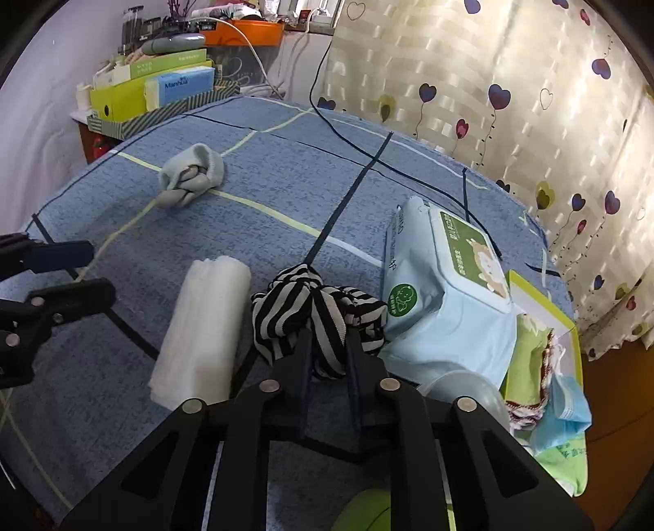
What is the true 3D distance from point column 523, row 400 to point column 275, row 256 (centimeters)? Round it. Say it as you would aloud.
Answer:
Twenty-three centimetres
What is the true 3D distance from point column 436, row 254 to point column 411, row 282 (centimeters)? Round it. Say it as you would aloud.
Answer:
Three centimetres
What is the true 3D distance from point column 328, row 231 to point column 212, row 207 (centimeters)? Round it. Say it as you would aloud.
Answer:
Eleven centimetres
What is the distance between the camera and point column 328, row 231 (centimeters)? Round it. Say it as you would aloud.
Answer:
Twenty-three centimetres
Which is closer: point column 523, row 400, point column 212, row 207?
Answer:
Point column 523, row 400
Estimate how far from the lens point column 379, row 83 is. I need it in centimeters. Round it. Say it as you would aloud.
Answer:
Forty-three centimetres
